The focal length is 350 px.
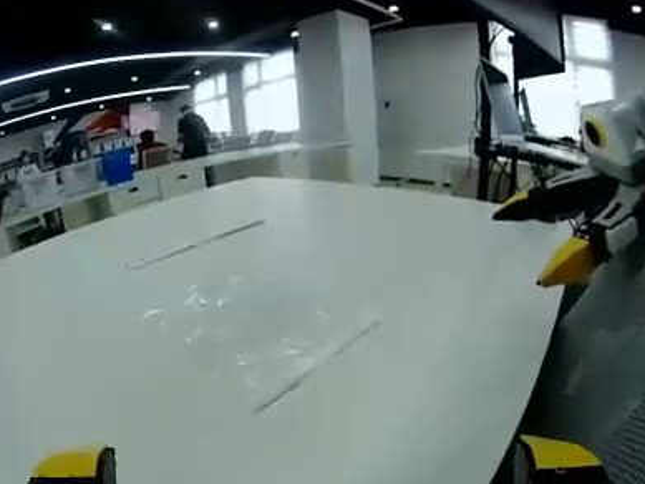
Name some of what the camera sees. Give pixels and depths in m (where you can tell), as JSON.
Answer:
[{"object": "white table", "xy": [22, 385], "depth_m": 0.247}, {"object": "clear plastic zip bag", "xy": [246, 322]}]

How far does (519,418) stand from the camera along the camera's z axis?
203mm

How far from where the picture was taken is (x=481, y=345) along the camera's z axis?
29.4 cm

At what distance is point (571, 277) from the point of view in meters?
0.23

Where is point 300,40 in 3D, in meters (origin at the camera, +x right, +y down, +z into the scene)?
(-0.282, -2.869, 4.390)

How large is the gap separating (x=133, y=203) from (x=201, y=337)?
2.17m

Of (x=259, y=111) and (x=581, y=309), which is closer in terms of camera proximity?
(x=581, y=309)

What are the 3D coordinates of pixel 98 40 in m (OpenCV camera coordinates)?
(-3.204, -3.108, 3.767)

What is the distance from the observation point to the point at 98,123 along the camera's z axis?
4700mm

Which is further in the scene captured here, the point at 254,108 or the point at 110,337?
the point at 254,108

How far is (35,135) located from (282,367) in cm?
616.8

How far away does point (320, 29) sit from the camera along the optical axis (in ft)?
13.57

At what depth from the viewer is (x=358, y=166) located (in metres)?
4.50

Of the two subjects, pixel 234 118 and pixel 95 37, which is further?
pixel 234 118

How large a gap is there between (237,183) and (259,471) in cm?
128.7

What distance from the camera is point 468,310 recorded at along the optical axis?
1.166 ft

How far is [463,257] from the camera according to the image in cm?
49.6

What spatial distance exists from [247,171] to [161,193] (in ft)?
4.32
